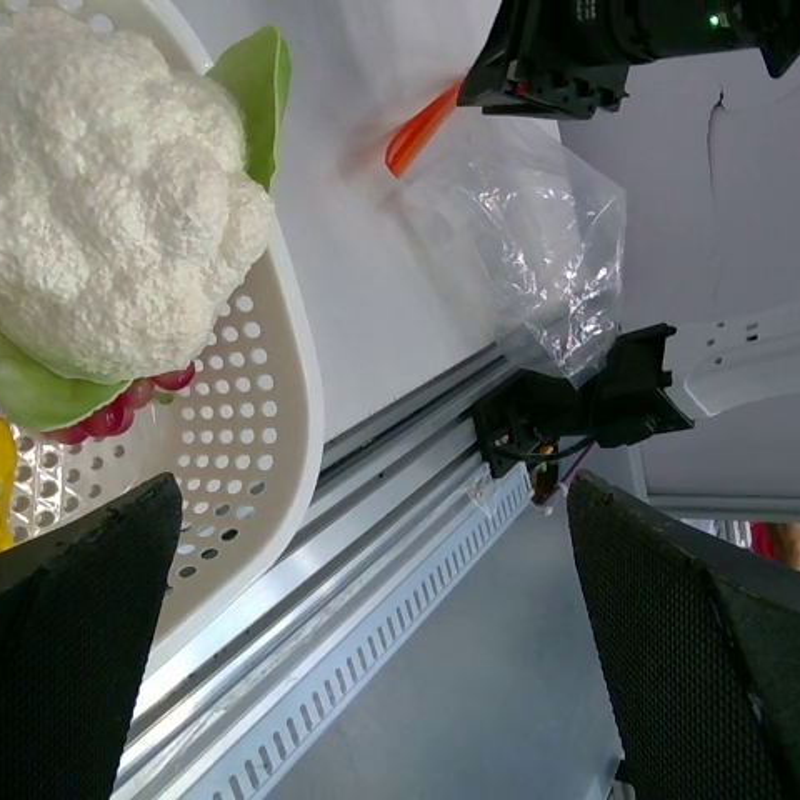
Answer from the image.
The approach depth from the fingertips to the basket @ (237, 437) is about 9.3cm.
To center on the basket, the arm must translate left.
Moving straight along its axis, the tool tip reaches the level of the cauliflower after 7.4cm.
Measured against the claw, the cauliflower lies left.
